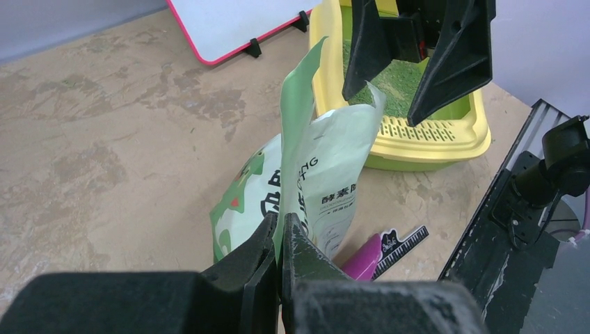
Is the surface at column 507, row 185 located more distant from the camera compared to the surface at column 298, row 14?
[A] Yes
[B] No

B

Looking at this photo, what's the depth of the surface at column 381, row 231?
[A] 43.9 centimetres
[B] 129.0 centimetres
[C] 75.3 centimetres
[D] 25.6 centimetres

A

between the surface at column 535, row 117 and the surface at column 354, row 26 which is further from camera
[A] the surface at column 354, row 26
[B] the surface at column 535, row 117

B

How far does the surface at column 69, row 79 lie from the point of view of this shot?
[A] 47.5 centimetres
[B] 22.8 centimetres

A

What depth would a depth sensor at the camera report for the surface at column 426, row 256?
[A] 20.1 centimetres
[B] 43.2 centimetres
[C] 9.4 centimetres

B

